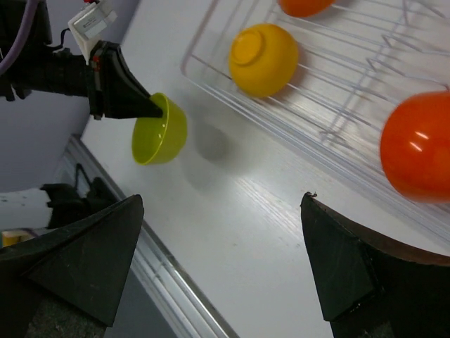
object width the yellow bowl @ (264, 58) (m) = 0.100
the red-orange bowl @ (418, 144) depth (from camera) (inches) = 9.4
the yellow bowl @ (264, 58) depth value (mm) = 378
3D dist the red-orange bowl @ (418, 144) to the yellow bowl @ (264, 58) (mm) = 224
